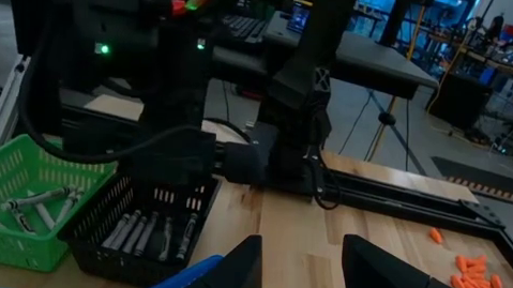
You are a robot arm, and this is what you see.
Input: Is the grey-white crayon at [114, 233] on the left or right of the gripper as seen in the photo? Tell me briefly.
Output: Confirmed: left.
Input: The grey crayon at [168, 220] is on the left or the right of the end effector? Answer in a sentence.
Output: The answer is left.
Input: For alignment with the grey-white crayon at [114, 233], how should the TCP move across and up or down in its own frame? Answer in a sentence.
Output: Go 177 millimeters left and 118 millimeters down.
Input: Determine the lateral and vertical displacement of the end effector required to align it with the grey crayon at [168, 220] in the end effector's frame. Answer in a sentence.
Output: It's 132 millimeters left and 123 millimeters down in the gripper's frame.
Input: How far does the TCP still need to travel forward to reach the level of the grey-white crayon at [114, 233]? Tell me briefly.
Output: About 230 millimeters along the axis.
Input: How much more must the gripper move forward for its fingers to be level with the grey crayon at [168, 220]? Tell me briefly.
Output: Around 273 millimeters to go.
